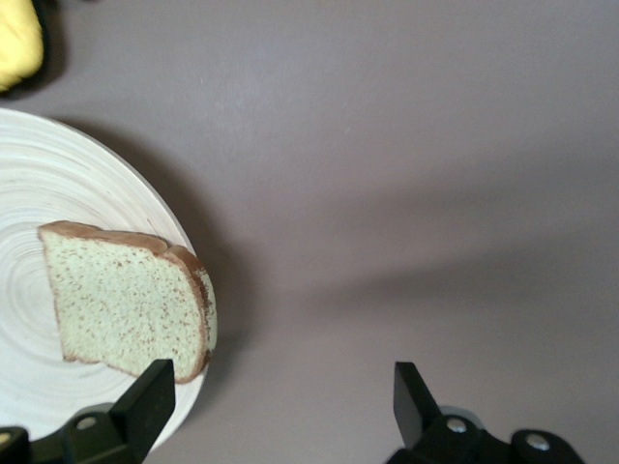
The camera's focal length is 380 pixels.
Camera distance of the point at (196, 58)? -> 26.6 cm
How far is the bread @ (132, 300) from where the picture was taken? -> 26.4 cm
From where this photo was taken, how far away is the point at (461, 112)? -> 25.4 cm
